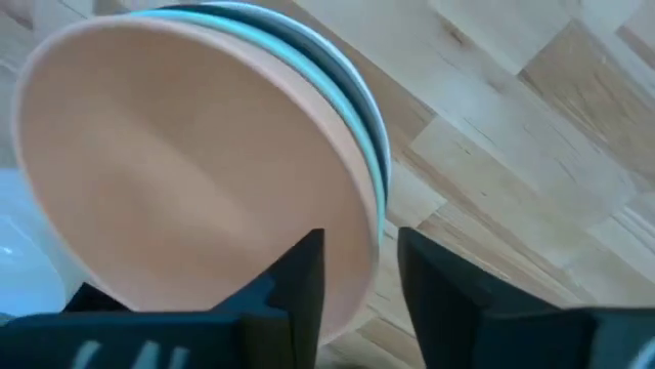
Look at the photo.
Input: For alignment with the bowl at pixel (148, 215), would you move the gripper left or right?
Output: left
Input: Ignoring left-right and up-down, how far ahead of the fingers along the gripper's pointing direction is the bowl at pixel (148, 215)? In metres, please.
Output: 0.060 m
